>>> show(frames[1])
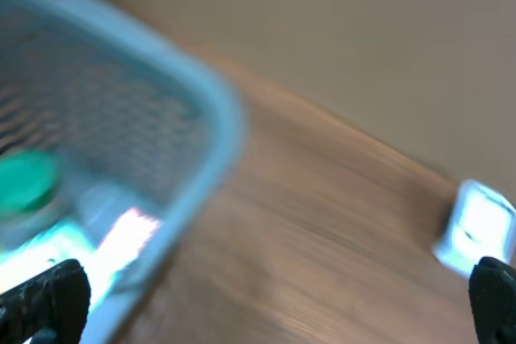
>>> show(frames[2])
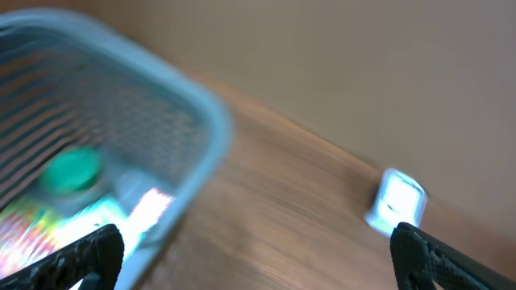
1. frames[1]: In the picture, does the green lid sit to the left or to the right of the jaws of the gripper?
left
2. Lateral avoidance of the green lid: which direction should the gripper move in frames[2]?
right
